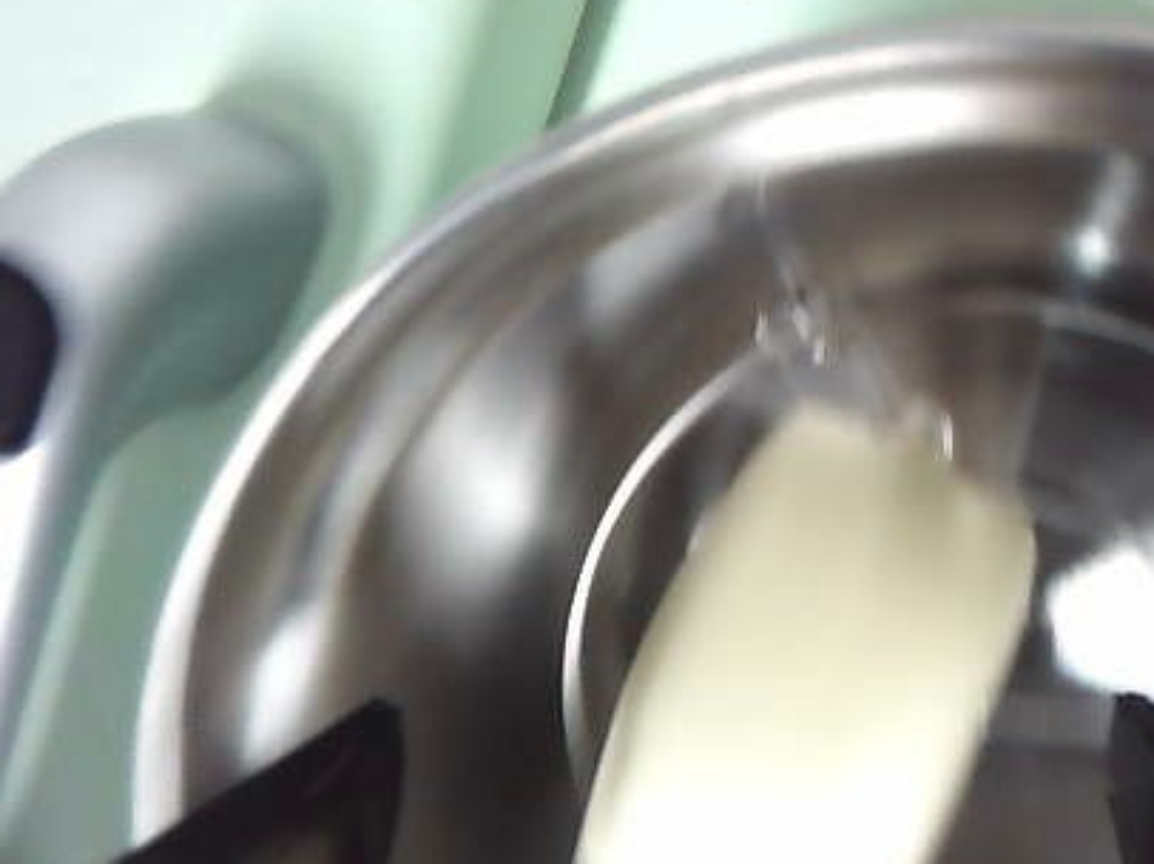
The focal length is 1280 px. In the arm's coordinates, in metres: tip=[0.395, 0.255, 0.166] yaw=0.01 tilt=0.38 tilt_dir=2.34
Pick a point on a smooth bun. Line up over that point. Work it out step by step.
Smooth bun: at (814, 697)
Spot straight below the gripper: (760, 741)
Offset right in the picture ≈ 0.006 m
Offset up in the picture ≈ 0.005 m
Picture right, in the arm's axes = (cos(yaw), sin(yaw)) = (cos(0.01), sin(0.01)) = (1.000, 0.010)
Picture up, in the arm's axes = (-sin(yaw), cos(yaw)) = (-0.010, 1.000)
Move = offset right * picture right + offset up * picture up = 0.006 * (1.000, 0.010) + 0.005 * (-0.010, 1.000) = (0.006, 0.005) m
New position = tip + move = (0.395, 0.255) + (0.006, 0.005) = (0.401, 0.260) m
Distance to move = sqrt(0.006^2 + 0.005^2) = 0.008 m
Lined up before moving (within 0.02 m)? 0.008 < 0.02, so yes
